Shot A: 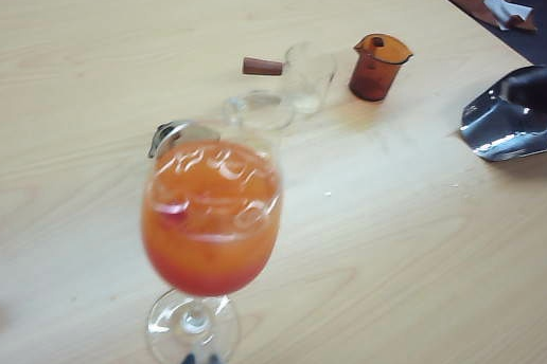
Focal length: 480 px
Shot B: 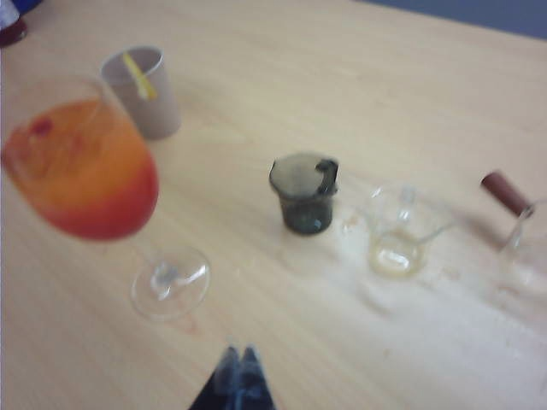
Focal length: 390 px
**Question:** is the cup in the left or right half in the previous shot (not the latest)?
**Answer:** right

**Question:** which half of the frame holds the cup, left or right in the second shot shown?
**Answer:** left

